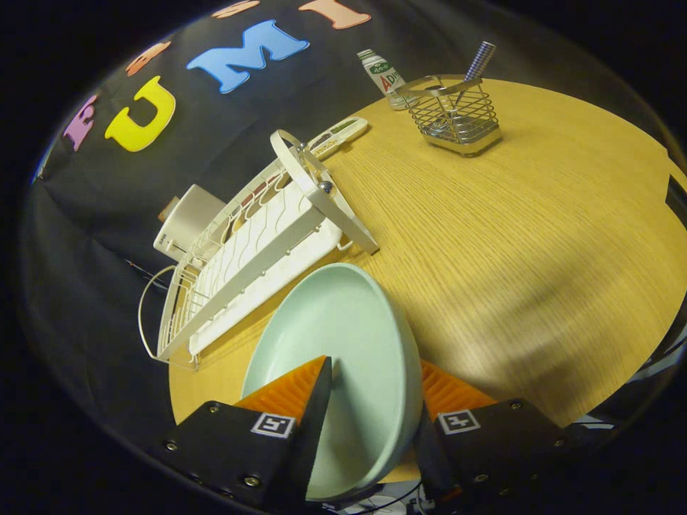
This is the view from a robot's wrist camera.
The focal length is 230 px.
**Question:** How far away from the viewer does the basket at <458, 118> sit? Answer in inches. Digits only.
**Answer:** 7

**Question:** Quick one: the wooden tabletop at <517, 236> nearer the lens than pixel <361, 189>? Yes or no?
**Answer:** yes

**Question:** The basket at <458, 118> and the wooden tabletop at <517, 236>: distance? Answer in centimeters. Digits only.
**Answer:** 16

